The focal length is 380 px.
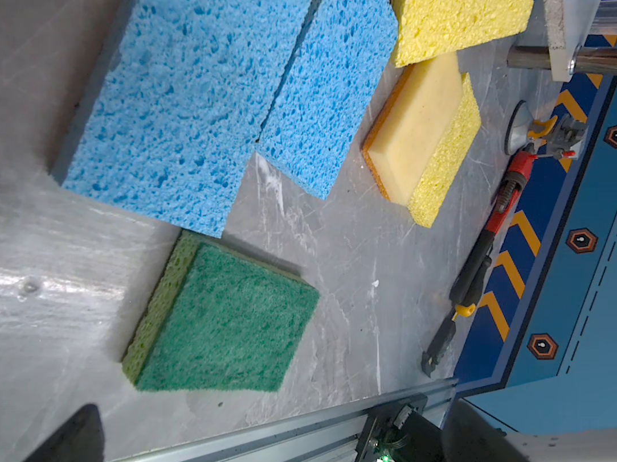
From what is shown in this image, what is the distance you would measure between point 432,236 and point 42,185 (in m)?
0.406

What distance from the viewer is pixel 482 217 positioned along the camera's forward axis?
0.597 metres

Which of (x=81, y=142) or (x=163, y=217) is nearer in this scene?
(x=81, y=142)

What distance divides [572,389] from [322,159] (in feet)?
2.403

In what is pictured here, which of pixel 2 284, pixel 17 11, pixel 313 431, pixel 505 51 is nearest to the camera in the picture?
pixel 17 11

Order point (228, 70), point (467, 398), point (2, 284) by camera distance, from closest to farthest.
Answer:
point (2, 284)
point (228, 70)
point (467, 398)

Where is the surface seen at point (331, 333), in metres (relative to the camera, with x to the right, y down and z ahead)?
(0.018, 0.083, 0.344)

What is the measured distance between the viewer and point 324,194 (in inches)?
9.69

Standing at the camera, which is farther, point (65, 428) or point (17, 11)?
point (17, 11)

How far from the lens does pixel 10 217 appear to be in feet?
0.420

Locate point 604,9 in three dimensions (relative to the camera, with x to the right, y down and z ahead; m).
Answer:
(0.573, -0.406, 0.780)

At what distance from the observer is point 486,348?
0.806 meters

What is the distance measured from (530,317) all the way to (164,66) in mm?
823

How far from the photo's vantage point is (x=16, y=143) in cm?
12.2

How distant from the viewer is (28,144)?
0.410 feet

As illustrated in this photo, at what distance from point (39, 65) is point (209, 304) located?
0.389 feet

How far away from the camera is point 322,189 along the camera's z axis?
0.797 feet

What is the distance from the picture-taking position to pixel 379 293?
396mm

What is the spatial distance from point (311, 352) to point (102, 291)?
0.198 m

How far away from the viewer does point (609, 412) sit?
0.704 metres

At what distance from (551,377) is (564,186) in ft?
1.103

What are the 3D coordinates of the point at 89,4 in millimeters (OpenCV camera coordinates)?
(-78, -76, 126)

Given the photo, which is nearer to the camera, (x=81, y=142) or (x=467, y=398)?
(x=81, y=142)
